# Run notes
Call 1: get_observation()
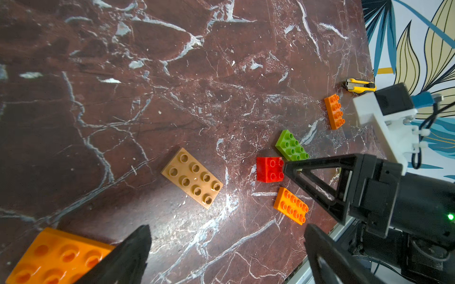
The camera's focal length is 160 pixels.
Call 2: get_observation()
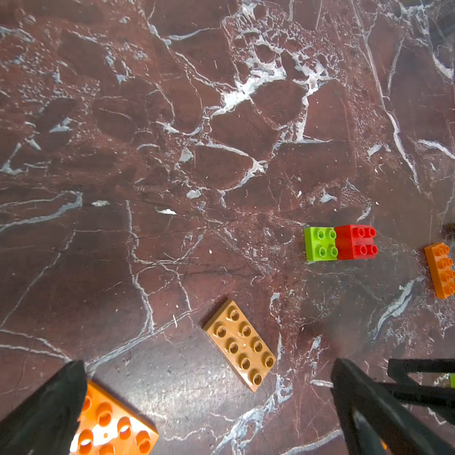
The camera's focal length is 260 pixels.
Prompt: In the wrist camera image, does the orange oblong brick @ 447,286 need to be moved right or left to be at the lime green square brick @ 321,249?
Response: Left

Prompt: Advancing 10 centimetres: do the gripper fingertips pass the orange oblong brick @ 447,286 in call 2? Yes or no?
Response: No

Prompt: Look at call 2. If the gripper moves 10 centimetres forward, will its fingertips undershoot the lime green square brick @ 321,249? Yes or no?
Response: Yes

